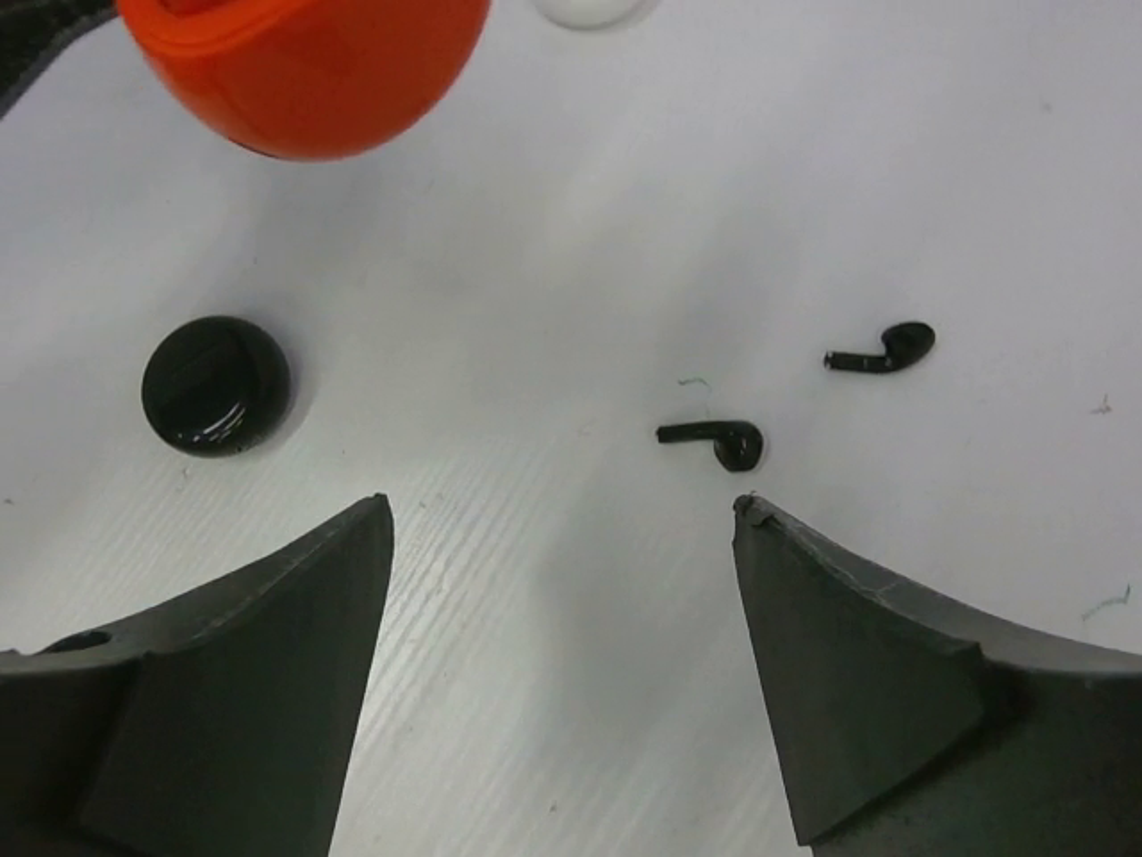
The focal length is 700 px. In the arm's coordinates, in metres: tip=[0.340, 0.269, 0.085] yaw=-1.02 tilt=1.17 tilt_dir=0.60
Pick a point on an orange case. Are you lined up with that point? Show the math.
Orange case: at (295, 79)
Spot straight below the gripper: (588, 547)
Error right in the image ~ -0.024 m
Error up in the image ~ 0.039 m
Image right, in the arm's axes = (cos(yaw), sin(yaw)) = (cos(-1.02), sin(-1.02)) = (0.523, -0.852)
Image up, in the arm's axes = (-sin(yaw), cos(yaw)) = (0.852, 0.523)
Move = error right * image right + error up * image up = -0.024 * (0.523, -0.852) + 0.039 * (0.852, 0.523) = (0.021, 0.041) m
Goal = tip + move = (0.340, 0.269) + (0.021, 0.041) = (0.361, 0.310) m
Distance to move = sqrt(0.021**2 + 0.041**2) = 0.046 m
Lined up (within 0.02 m)? 0.046 >= 0.02, so no
